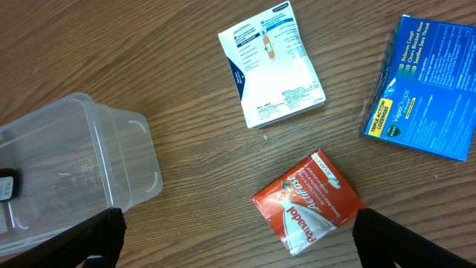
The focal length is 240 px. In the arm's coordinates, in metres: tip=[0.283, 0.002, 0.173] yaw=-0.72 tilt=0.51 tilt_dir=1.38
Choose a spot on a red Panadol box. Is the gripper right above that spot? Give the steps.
Red Panadol box: at (309, 201)
Where the gripper would land: (280, 165)
Offset right in the picture ≈ 0.031 m
Offset up in the picture ≈ -0.030 m
Picture right, in the arm's axes = (cos(yaw), sin(yaw)) = (cos(-0.72), sin(-0.72)) = (0.752, -0.659)
Picture up, in the arm's axes = (-sin(yaw), cos(yaw)) = (0.659, 0.752)
Move = offset right · picture right + offset up · picture up = 0.031 · (0.752, -0.659) + (-0.030) · (0.659, 0.752) = (0.004, -0.043) m
Goal = tip + move = (0.283, 0.002) + (0.004, -0.043) = (0.287, -0.041) m
Length of the move = √(0.004² + (-0.043)²) = 0.043 m
Lined up (within 0.02 m)? 0.043 ≥ 0.02, so no
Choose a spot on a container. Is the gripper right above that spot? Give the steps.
Container: at (131, 161)
Where the gripper would land: (280, 165)
Offset right in the picture ≈ -0.148 m
Offset up in the picture ≈ 0.005 m
Picture right, in the arm's axes = (cos(yaw), sin(yaw)) = (cos(-0.72), sin(-0.72)) = (0.752, -0.659)
Picture up, in the arm's axes = (-sin(yaw), cos(yaw)) = (0.659, 0.752)
Move = offset right · picture right + offset up · picture up = -0.148 · (0.752, -0.659) + 0.005 · (0.659, 0.752) = (-0.108, 0.101) m
Goal = tip + move = (0.283, 0.002) + (-0.108, 0.101) = (0.175, 0.103) m
Length of the move = √((-0.108)² + 0.101²) = 0.148 m
Lined up (within 0.02 m)? 0.148 ≥ 0.02, so no
